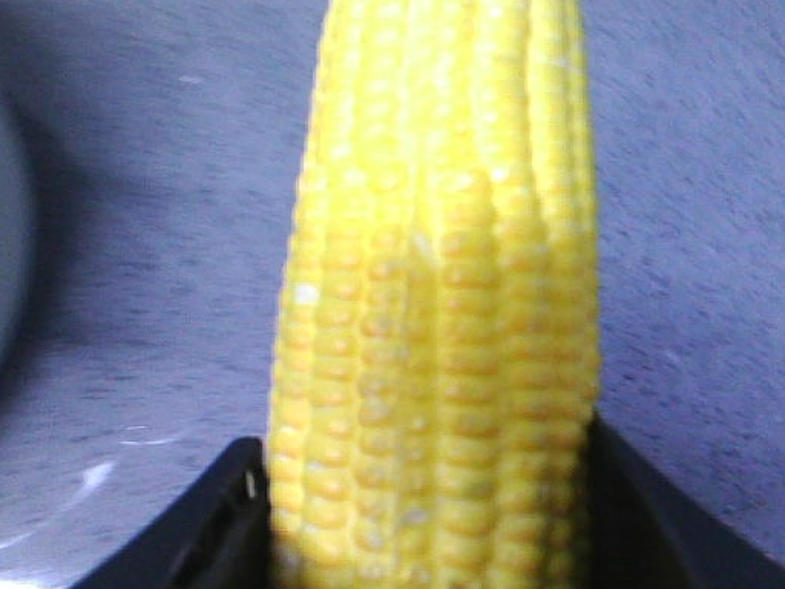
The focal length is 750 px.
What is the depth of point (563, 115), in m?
0.102
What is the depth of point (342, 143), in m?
0.099
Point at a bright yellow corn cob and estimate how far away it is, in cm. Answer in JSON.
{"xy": [437, 361], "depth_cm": 9.0}
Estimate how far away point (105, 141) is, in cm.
33.4
